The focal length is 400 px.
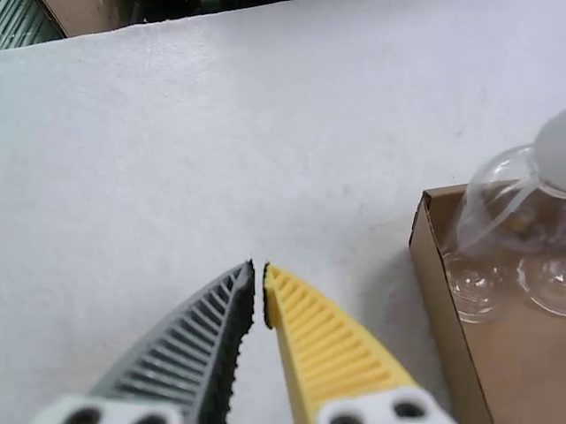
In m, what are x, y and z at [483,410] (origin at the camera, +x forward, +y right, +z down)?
(0.135, 0.068, 0.066)

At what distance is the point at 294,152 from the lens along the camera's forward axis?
0.942 feet

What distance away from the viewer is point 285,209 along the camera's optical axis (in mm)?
259

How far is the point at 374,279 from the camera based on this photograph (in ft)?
0.721

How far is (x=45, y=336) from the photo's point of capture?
0.234m

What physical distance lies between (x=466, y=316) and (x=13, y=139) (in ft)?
1.270

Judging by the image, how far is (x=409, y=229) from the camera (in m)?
0.236

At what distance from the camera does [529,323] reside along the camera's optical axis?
0.648ft

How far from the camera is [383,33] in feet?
1.132

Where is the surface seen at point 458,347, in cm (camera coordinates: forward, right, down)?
(15.5, 6.8, 5.1)

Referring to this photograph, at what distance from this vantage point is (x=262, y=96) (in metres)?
0.331

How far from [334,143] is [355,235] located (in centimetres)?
7.9

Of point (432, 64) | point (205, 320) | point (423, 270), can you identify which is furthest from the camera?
point (432, 64)

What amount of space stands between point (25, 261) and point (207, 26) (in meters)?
0.279

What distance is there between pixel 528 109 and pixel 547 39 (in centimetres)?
7.9

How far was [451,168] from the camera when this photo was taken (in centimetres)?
25.6

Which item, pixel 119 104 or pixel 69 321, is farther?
pixel 119 104

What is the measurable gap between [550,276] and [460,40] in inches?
8.11

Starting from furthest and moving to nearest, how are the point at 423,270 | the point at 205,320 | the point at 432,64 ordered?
the point at 432,64 → the point at 423,270 → the point at 205,320

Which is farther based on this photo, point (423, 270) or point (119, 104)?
point (119, 104)

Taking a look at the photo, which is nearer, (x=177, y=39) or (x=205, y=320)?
(x=205, y=320)

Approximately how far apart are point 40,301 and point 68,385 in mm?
62

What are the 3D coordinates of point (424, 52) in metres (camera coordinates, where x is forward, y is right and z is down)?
(0.319, 0.114, -0.129)
